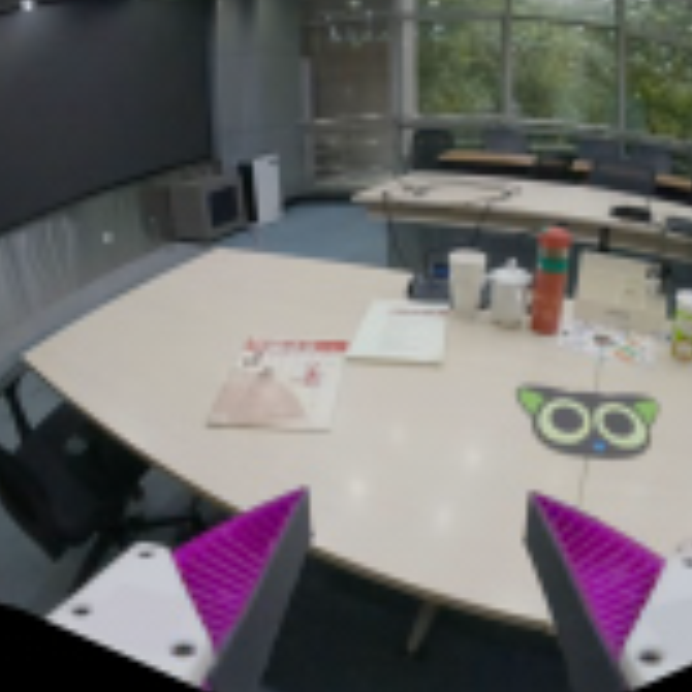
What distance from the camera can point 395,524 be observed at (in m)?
0.521

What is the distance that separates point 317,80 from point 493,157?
303.5cm

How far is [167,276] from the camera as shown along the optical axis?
1379 millimetres

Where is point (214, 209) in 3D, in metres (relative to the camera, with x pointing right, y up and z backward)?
(-1.361, 1.345, -4.278)

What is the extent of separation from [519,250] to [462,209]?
703 millimetres

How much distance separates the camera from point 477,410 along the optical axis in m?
0.696

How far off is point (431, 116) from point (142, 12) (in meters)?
3.674

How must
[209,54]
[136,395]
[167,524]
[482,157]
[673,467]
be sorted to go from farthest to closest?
1. [209,54]
2. [482,157]
3. [167,524]
4. [136,395]
5. [673,467]

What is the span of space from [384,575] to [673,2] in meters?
5.952

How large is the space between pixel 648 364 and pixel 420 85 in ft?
17.276

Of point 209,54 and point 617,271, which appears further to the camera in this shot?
point 209,54

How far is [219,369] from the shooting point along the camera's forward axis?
871 millimetres

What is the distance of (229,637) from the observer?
0.080 meters

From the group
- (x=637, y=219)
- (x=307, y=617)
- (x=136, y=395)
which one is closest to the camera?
(x=136, y=395)

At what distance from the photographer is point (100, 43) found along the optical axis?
298.1cm

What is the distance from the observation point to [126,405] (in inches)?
30.89

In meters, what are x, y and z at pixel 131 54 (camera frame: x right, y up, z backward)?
(-2.247, 2.754, -3.319)

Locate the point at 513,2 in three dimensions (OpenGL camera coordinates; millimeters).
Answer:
(1758, 3990, -3821)

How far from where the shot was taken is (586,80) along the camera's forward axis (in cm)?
396.6

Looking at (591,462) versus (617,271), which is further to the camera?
(617,271)

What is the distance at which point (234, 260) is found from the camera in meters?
1.445

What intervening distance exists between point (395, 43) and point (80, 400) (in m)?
5.382

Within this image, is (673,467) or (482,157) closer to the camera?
(673,467)
